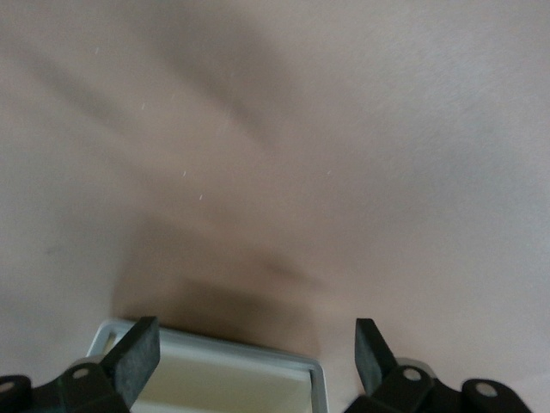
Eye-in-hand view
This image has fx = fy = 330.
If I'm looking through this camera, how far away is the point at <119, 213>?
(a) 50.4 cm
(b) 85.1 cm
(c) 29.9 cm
c
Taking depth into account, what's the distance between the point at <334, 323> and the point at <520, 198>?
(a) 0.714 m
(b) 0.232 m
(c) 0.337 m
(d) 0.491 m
b
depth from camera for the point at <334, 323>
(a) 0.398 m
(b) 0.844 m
a
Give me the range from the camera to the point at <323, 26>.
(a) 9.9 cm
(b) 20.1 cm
b
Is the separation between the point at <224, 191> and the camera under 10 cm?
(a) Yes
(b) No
b
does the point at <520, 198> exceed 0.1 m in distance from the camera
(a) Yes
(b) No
a
